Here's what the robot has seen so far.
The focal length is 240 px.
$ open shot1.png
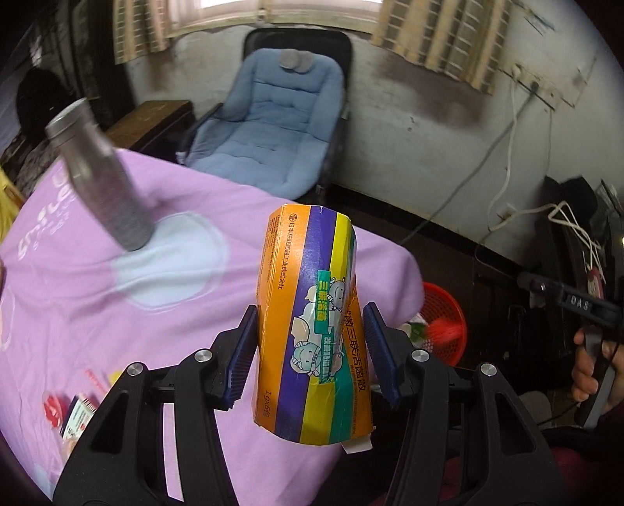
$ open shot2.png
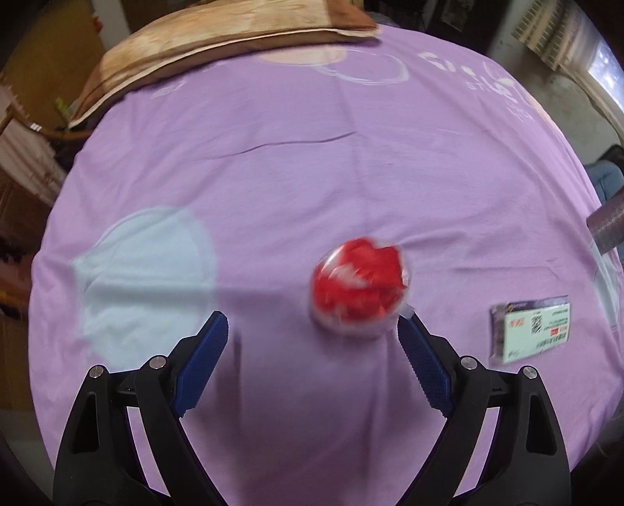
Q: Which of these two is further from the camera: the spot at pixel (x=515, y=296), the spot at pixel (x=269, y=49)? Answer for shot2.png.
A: The spot at pixel (x=269, y=49).
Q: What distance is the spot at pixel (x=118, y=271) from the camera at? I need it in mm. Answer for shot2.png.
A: 140 mm.
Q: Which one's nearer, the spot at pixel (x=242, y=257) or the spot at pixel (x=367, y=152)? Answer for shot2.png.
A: The spot at pixel (x=242, y=257).
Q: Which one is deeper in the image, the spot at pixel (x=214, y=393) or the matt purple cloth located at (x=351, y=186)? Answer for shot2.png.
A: The matt purple cloth located at (x=351, y=186).
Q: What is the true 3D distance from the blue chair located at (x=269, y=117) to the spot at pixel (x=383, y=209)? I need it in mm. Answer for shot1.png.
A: 736 mm.
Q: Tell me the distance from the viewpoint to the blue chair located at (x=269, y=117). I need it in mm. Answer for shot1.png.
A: 838 mm.
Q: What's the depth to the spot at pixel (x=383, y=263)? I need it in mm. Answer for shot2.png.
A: 123 mm.
